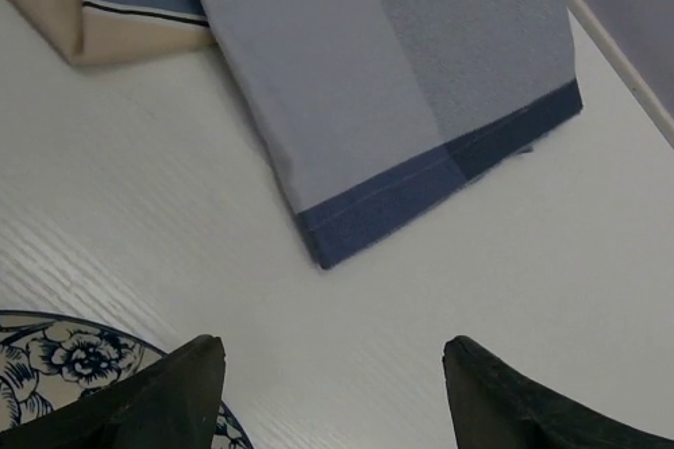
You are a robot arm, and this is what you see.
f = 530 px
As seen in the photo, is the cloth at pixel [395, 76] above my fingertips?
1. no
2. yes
2
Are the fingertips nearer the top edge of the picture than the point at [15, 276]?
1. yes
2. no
2
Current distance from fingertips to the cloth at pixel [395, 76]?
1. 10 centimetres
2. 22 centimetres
2
